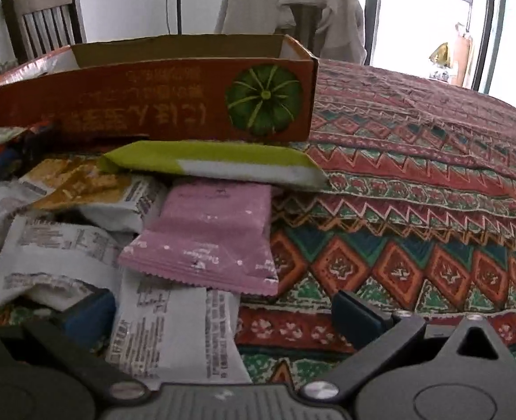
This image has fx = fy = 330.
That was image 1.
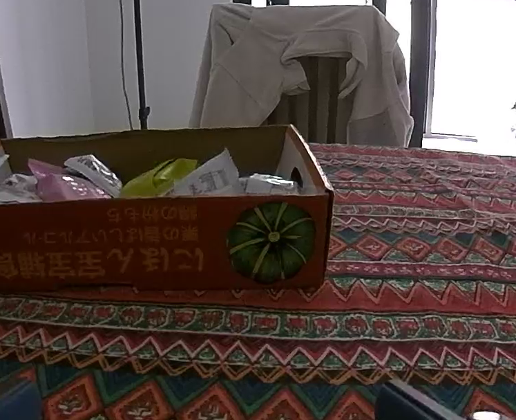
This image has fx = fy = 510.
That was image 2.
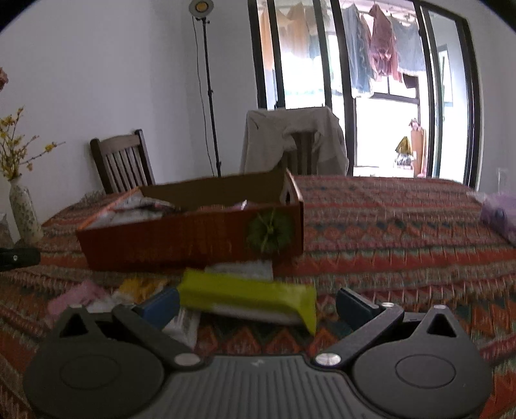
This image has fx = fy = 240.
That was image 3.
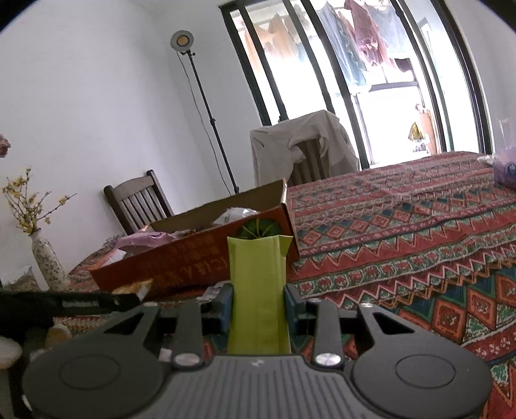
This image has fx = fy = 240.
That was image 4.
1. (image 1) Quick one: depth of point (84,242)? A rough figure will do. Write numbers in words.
Six inches.
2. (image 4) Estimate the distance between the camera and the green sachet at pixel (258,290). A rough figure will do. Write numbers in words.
Five inches.
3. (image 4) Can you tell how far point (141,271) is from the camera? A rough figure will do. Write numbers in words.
Twelve inches.
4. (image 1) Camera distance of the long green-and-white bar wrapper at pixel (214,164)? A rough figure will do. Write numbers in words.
Eight inches.
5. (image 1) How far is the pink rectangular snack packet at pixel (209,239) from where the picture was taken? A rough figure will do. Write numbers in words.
Six inches.
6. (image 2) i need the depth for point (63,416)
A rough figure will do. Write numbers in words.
Nine inches.
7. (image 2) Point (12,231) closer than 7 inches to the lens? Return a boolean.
False
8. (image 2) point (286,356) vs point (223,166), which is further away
Point (223,166).
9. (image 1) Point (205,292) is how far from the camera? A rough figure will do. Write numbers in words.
Six inches.
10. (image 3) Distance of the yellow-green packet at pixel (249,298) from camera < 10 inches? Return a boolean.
True
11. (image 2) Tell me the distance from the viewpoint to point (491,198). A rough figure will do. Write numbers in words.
Twenty-two inches.
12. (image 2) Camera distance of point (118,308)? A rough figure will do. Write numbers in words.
Thirteen inches.
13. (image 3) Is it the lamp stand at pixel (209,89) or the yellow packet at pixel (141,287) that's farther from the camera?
The lamp stand.
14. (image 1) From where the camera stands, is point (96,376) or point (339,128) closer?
Point (96,376).
